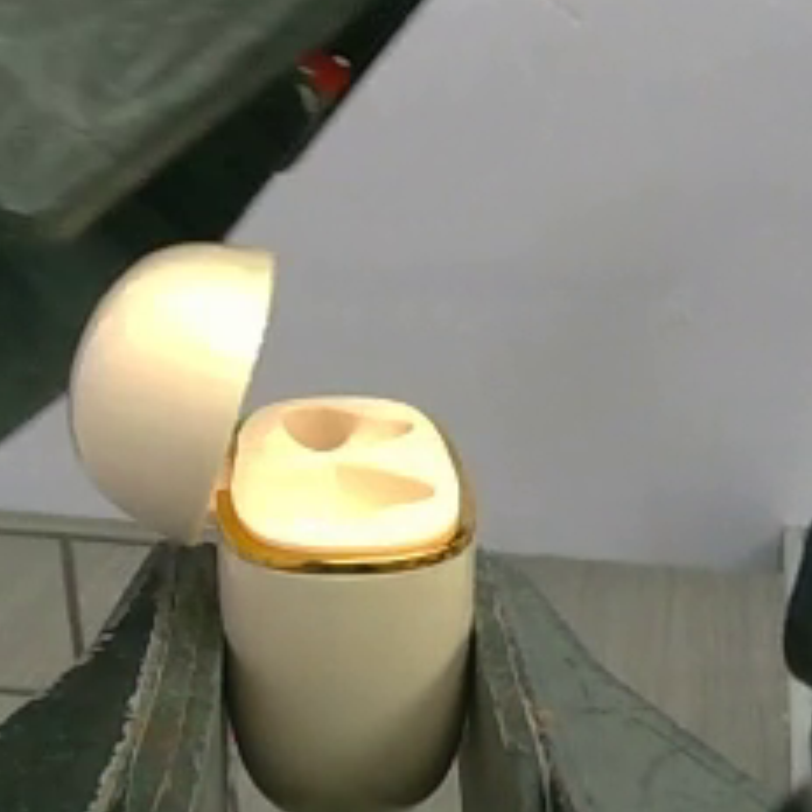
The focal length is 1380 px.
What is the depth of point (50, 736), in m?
0.093
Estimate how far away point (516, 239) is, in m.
0.803
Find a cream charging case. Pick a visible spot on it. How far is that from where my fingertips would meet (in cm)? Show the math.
Where the fingertips would meet: pixel (350, 582), depth ~ 14.9 cm
Cream charging case: pixel (334, 502), depth ~ 11.8 cm
Ahead = object depth - fingertip depth = 11.8 - 14.9 = -3.1 cm
Right of the fingertips ~ -0.1 cm
Down from the fingertips ~ -1.1 cm
Distance = sqrt(ahead**2 + right**2 + down**2) = sqrt((-3.1)**2 + (-0.1)**2 + (-1.1)**2) = 3.3 cm
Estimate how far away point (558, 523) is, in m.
0.860
